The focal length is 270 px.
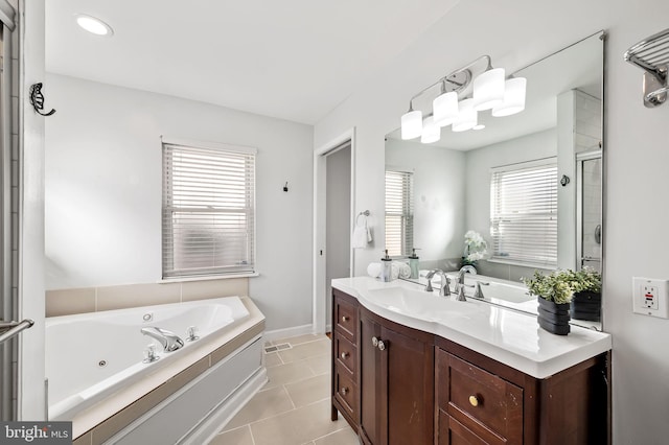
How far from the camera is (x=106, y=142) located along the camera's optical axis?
8.18 feet

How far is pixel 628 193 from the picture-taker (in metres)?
0.95

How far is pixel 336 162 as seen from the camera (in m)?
3.57

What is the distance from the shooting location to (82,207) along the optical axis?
2410mm

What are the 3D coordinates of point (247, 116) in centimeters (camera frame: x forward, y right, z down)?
(310, -99, -120)

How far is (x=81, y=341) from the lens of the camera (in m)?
2.12

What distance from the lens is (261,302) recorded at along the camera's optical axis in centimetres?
317

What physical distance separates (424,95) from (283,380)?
251cm

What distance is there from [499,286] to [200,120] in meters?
3.03

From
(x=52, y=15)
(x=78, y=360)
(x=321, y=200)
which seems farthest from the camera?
(x=321, y=200)

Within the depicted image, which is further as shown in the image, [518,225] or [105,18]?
[105,18]

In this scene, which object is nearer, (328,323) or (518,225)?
(518,225)

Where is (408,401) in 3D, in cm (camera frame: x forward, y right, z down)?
(120, 32, 79)

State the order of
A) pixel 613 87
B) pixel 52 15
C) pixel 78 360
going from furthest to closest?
pixel 78 360 → pixel 52 15 → pixel 613 87

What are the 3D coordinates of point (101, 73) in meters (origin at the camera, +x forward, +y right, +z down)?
(2.32, -1.97, -1.26)

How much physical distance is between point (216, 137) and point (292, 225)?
1277 millimetres

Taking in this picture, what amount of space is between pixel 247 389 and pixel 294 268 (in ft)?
4.71

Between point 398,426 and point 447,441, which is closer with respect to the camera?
point 447,441

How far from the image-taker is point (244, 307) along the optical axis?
8.64ft

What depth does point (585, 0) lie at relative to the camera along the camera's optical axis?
3.47ft

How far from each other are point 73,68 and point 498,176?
3273 mm

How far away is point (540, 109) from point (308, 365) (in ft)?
8.64

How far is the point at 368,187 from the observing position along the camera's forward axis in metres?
2.36
